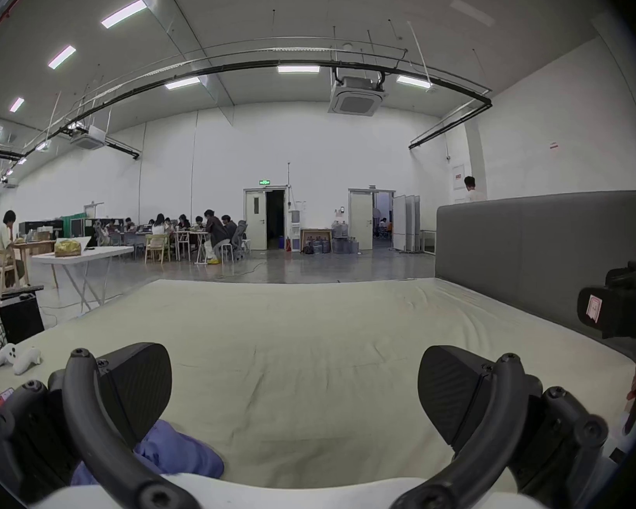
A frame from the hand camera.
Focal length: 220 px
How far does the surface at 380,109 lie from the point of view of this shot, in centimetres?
About 705.3 cm from the camera.
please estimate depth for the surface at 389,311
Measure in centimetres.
About 91.1 cm.
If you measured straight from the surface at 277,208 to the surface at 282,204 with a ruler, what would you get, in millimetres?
They're about 268 mm apart.
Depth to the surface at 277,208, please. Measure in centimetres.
I'd say 748.6 cm.
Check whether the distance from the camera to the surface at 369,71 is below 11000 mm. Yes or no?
yes
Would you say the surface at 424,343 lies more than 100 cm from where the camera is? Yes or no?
no
